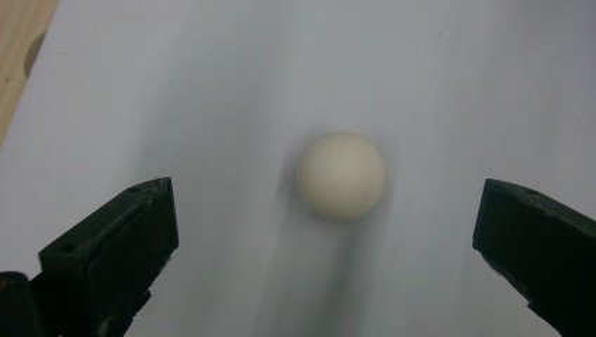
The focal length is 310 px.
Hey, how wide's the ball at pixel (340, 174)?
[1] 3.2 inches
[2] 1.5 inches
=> 2
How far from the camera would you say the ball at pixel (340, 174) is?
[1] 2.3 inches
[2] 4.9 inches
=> 2
